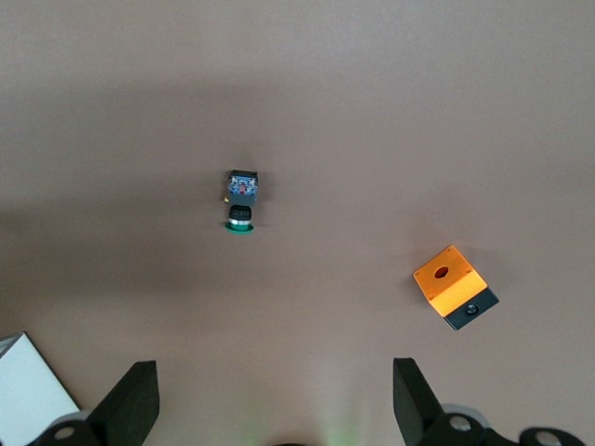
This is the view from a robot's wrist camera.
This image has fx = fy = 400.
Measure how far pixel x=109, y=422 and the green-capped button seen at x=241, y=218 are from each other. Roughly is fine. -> 41 cm
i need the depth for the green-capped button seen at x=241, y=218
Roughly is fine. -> 52 cm
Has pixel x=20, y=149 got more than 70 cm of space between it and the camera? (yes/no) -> no
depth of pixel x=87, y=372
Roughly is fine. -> 64 cm
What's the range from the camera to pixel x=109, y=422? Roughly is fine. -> 11 cm
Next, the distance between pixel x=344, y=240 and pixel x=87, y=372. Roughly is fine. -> 46 cm
